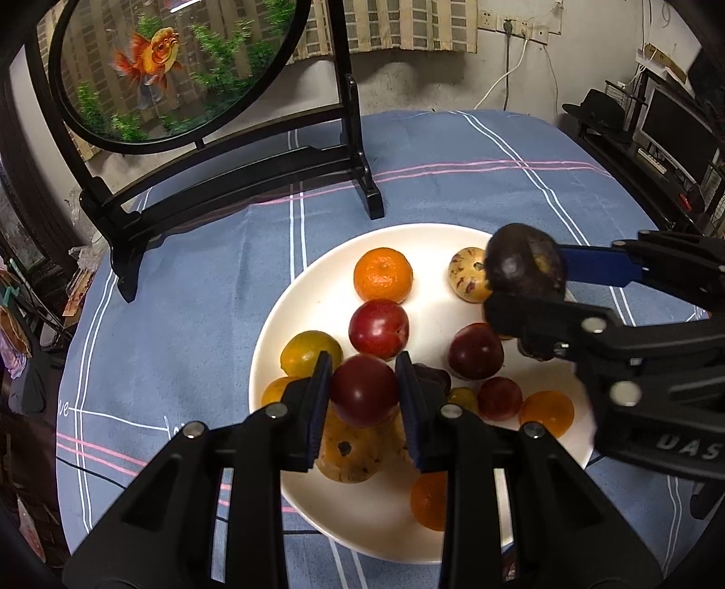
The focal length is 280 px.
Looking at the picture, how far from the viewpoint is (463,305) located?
0.715 ft

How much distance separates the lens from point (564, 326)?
6.9 cm

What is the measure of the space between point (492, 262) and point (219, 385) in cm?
21.7

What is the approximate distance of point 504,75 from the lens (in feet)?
2.157

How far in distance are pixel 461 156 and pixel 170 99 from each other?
1.197 ft

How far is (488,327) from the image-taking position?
0.170m

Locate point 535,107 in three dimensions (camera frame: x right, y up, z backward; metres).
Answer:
(0.727, 0.753, -0.812)

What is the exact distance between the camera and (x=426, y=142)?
1.186 feet

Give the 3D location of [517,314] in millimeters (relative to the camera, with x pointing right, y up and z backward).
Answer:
(56, -10, -90)

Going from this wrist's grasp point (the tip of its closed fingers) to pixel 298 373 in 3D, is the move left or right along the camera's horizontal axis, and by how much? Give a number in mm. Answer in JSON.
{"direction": "left", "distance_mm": 40}

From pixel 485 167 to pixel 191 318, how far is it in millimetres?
388

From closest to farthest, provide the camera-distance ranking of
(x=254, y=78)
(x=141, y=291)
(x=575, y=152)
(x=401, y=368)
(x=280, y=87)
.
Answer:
(x=401, y=368) < (x=254, y=78) < (x=141, y=291) < (x=575, y=152) < (x=280, y=87)

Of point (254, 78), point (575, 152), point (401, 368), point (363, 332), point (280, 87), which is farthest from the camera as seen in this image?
point (280, 87)

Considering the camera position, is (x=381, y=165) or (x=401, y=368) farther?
(x=381, y=165)

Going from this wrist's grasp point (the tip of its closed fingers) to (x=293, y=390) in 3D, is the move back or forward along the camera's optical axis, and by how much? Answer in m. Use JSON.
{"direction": "back", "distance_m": 0.038}

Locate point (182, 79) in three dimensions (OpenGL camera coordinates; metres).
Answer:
(-0.179, 0.207, -0.174)

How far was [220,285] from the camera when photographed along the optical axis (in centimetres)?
25.8

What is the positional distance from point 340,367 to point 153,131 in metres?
0.309

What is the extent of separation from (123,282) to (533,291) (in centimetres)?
40.9

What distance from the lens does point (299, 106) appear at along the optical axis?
0.782 meters

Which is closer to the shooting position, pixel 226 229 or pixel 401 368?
pixel 401 368

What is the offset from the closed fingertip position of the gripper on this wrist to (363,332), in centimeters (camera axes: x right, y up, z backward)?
(0.1, 0.5, -4.8)

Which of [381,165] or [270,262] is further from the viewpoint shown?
[381,165]

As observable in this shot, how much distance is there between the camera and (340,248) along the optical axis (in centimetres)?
22.8

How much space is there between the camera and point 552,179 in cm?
29.4

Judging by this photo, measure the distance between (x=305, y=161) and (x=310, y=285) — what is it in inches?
6.72

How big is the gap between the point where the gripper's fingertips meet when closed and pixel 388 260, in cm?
9.3
